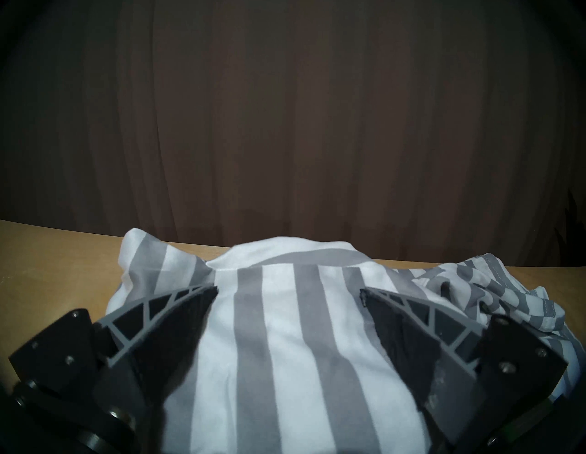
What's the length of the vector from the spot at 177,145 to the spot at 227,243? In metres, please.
0.409 metres
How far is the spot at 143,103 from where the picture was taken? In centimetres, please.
Roughly 67.0 centimetres.
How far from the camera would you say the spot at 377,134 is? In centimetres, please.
I'd estimate 63.7 centimetres.
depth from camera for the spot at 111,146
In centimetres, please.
The depth is 74.4 centimetres.
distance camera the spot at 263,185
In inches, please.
The spot at 263,185 sits about 30.1 inches away.
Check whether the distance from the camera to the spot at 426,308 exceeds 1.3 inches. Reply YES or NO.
YES
